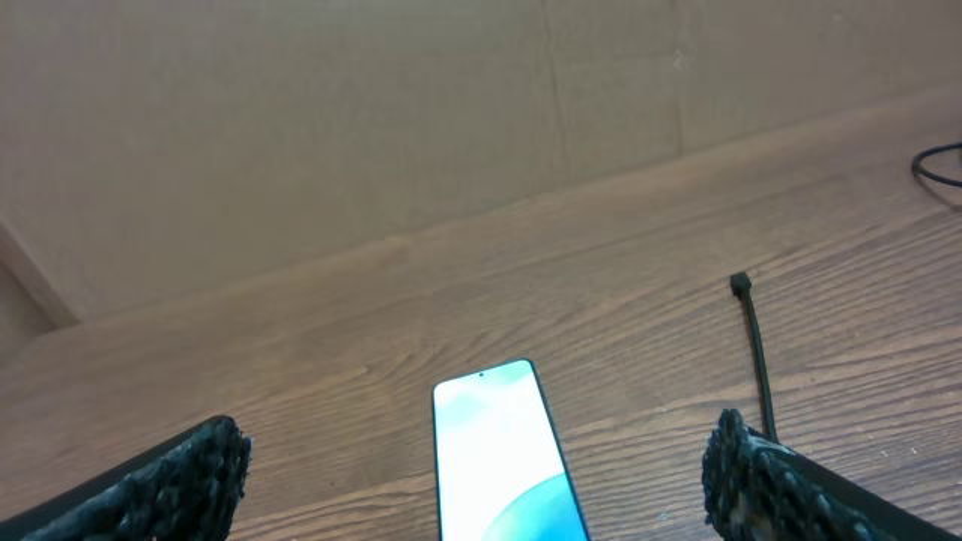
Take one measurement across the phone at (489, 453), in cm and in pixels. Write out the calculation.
Real size ≈ 7.5 cm
Edges: (437, 456), (560, 449)
Size in the image = √((560 − 437)² + (456 − 449)²) = 123 px
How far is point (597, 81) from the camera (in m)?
0.575
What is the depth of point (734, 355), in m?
0.319
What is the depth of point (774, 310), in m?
0.345
